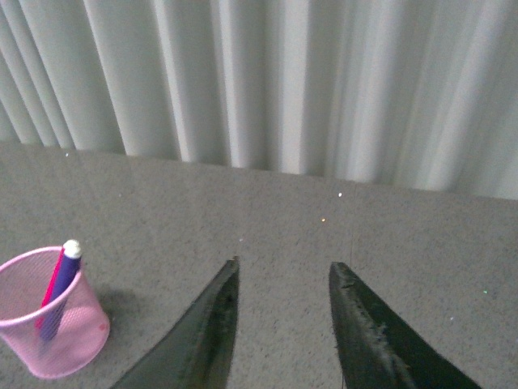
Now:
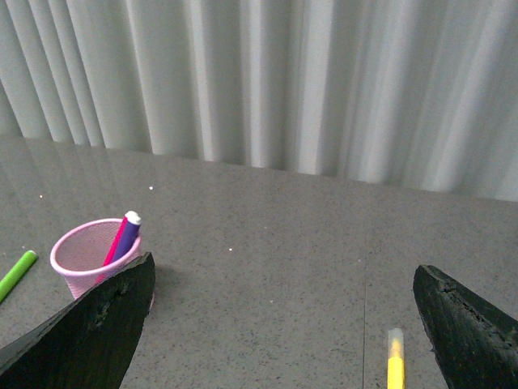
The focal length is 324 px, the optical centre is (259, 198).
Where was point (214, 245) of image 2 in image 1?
[183, 262]
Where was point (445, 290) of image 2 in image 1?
on the gripper
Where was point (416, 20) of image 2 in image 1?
[405, 0]
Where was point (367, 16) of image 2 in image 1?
out of view
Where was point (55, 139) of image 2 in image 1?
[22, 141]
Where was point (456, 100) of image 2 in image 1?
[451, 90]
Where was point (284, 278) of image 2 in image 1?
[257, 302]
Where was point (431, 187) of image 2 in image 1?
[426, 185]
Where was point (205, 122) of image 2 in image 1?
[178, 120]
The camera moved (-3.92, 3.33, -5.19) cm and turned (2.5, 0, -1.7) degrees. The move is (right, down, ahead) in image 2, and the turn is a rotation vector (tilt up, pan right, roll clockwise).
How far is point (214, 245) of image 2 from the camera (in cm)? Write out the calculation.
Match in image 1: (183, 262)
Lens distortion: small
With the camera's turn undone = (183, 262) rotated by (-2.5, 0, 1.7) degrees = (180, 275)
Parallax in x = 180 - 214 = -34 px
Pixels from centre = 180 - 259 = -79 px
Depth = (focal length * move right - pixels from centre * move ahead) / parallax = (324 * (-3.92) - (-79) * (-5.19)) / (-34) = (-1270.08 - 410.01) / (-34) = -1680.09 / (-34) = 49.4 cm
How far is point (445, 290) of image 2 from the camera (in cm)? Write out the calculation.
Match in image 1: it moves with the camera, so can't triangulate
Depth: about 8.5 cm
